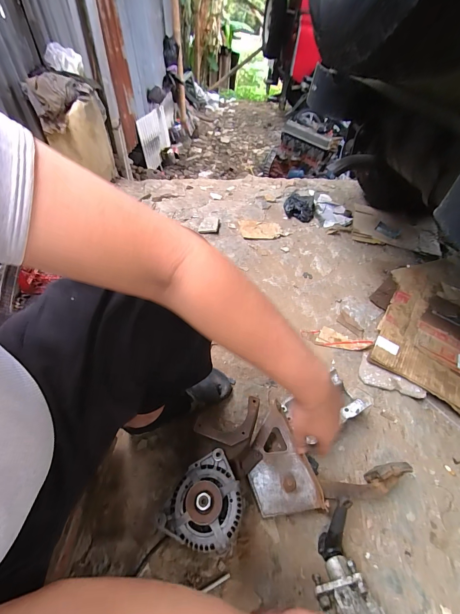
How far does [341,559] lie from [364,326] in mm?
647

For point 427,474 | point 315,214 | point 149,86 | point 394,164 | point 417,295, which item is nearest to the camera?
point 427,474

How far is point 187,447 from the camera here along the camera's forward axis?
2.310 ft

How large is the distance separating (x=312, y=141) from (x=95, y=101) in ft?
4.796

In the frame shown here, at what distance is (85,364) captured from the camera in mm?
378

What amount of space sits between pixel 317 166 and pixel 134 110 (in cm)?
145.9

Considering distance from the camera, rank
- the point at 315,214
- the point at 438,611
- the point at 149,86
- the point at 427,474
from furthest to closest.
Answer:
the point at 149,86
the point at 315,214
the point at 427,474
the point at 438,611

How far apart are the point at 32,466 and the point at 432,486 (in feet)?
2.733

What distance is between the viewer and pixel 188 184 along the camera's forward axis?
159.2cm

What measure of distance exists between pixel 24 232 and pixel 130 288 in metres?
0.095

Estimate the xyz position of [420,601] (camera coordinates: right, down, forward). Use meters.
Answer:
(0.366, 0.564, 0.537)

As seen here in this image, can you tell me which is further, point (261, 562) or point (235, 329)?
point (261, 562)

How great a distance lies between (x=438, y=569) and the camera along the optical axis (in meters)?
0.580

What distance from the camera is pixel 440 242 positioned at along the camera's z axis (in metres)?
1.228

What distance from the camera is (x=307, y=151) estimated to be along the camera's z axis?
2.096 m

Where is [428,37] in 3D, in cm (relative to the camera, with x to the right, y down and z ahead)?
(28.0, -38.0, 39.6)

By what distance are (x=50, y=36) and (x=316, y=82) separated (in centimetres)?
117.7

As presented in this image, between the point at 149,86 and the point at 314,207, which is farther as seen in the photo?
the point at 149,86

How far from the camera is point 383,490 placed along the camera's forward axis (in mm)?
608

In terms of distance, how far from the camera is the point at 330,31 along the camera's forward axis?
49.2cm

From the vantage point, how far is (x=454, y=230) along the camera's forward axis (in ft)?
1.422

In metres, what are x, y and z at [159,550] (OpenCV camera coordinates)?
(-0.144, 0.497, 0.572)
